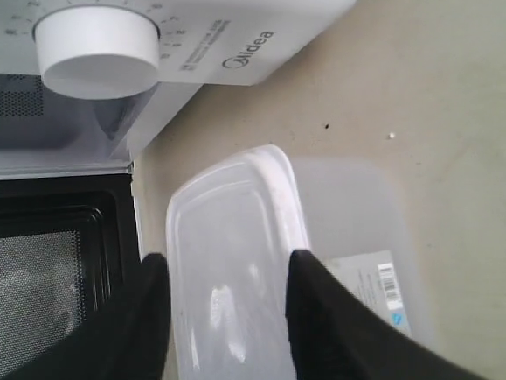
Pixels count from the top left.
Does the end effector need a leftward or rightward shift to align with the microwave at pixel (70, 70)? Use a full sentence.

Aligning the TCP with the microwave at pixel (70, 70) requires a shift to the left.

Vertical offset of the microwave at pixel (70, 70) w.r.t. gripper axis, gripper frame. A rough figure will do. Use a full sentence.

Aligning the fingers with the microwave at pixel (70, 70), as seen in the wrist camera, takes a vertical move of 5 centimeters up.

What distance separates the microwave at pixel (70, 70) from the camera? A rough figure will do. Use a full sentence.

From the lens, the microwave at pixel (70, 70) is about 16 centimeters away.

